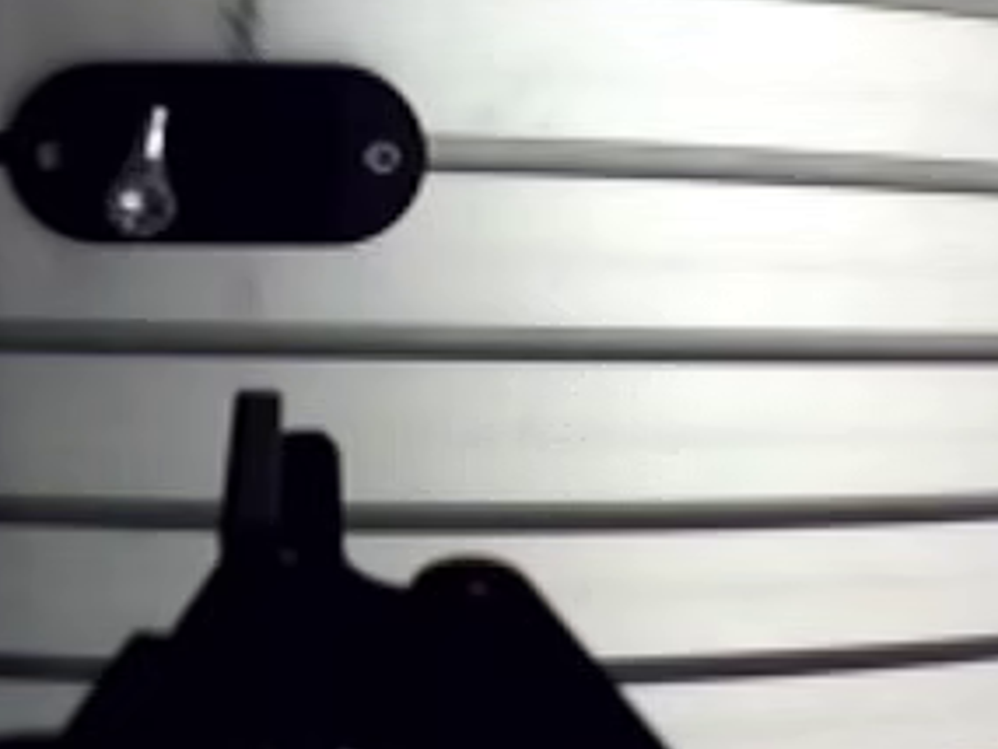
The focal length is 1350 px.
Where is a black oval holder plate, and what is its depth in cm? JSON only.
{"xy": [295, 162], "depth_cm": 32.9}
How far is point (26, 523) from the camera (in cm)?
36.6
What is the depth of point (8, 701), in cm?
37.9
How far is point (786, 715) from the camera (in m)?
0.39
